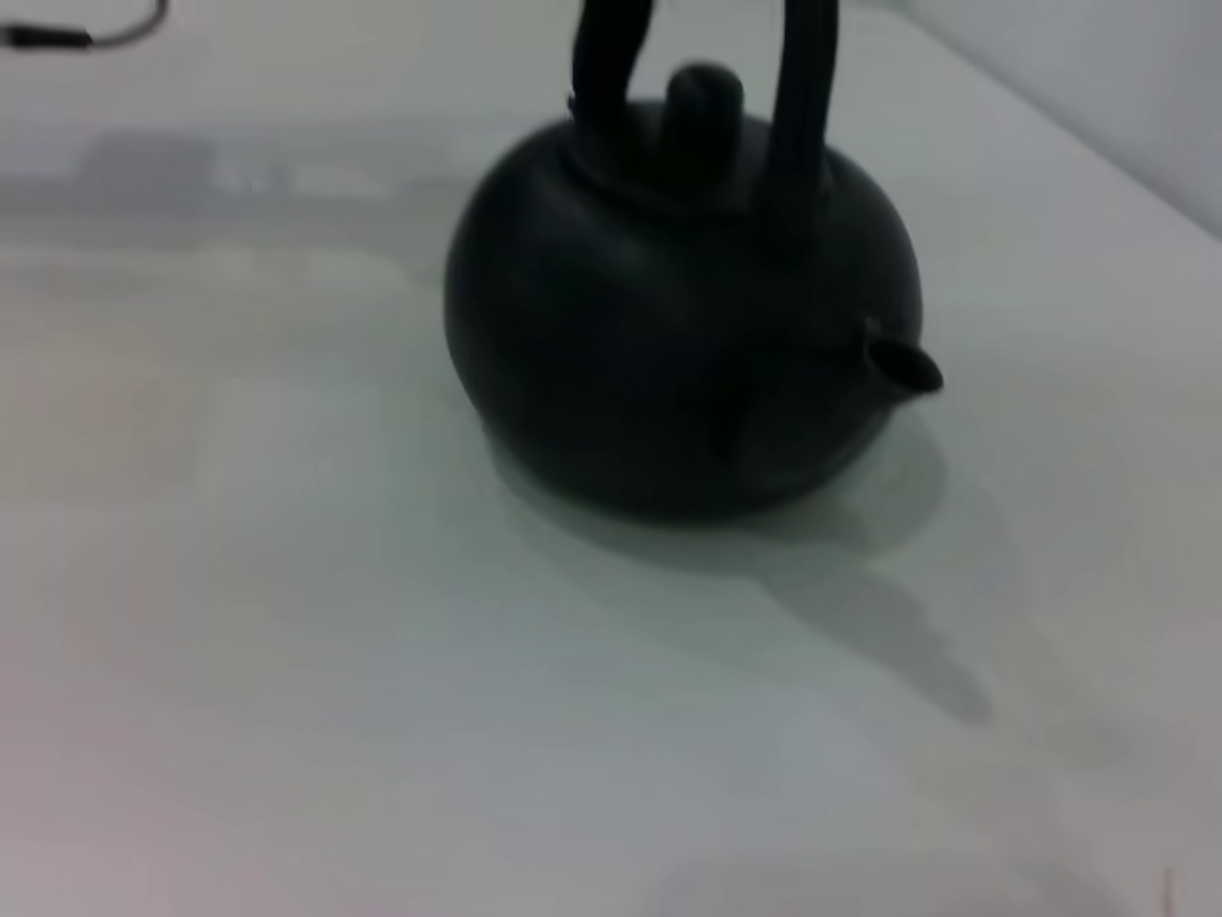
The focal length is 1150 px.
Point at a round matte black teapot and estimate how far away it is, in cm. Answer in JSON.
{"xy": [684, 287], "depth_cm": 26.3}
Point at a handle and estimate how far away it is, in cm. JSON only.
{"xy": [613, 29], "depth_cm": 29.1}
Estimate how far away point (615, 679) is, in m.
0.27
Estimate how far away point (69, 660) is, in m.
0.26
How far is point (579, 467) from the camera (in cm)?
29.4
